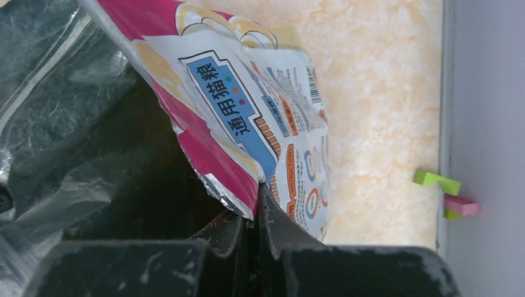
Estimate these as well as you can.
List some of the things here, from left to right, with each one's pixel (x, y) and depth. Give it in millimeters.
black plastic bag: [78, 135], 199 mm
green block: [449, 215], 523 mm
green block: [451, 187], 472 mm
pink block: [463, 206], 491 mm

